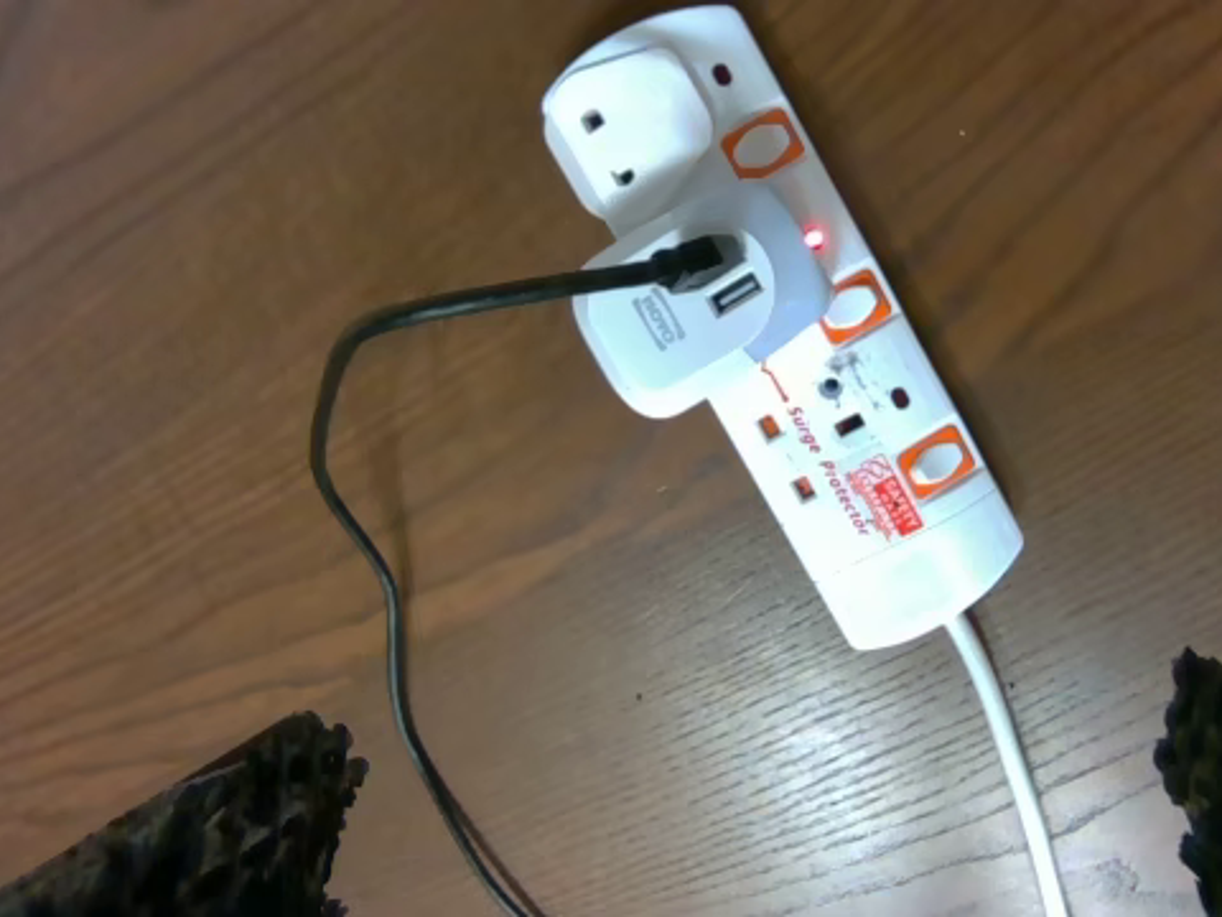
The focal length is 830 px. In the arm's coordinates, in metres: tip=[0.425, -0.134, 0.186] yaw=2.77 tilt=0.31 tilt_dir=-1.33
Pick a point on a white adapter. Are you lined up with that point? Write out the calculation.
White adapter: pixel (665, 322)
Where the gripper would land: (823, 474)
Error right in the image ~ -0.042 m
Error up in the image ~ 0.047 m
Image right, in the arm's axes = (cos(yaw), sin(yaw)) = (cos(2.77), sin(2.77)) = (-0.932, 0.363)
Image up, in the arm's axes = (-sin(yaw), cos(yaw)) = (-0.363, -0.932)
Move = error right * image right + error up * image up = -0.042 * (-0.932, 0.363) + 0.047 * (-0.363, -0.932) = (0.022, -0.059) m
New position = tip + move = (0.425, -0.134) + (0.022, -0.059) = (0.447, -0.193) m
Distance to move = sqrt(0.022**2 + (-0.059)**2) = 0.063 m
Lined up (within 0.02 m)? 0.063 >= 0.02, so no
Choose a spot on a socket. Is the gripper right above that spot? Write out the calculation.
Socket: pixel (894, 485)
Where the gripper would land: (823, 474)
Error right in the image ~ 0.021 m
Error up in the image ~ -0.002 m
Image right, in the arm's axes = (cos(yaw), sin(yaw)) = (cos(2.77), sin(2.77)) = (-0.932, 0.363)
Image up, in the arm's axes = (-sin(yaw), cos(yaw)) = (-0.363, -0.932)
Move = error right * image right + error up * image up = 0.021 * (-0.932, 0.363) + (-0.002) * (-0.363, -0.932) = (-0.019, 0.009) m
New position = tip + move = (0.425, -0.134) + (-0.019, 0.009) = (0.406, -0.125) m
Distance to move = sqrt((-0.019)**2 + 0.009**2) = 0.021 m
Lined up (within 0.02 m)? 0.021 >= 0.02, so no
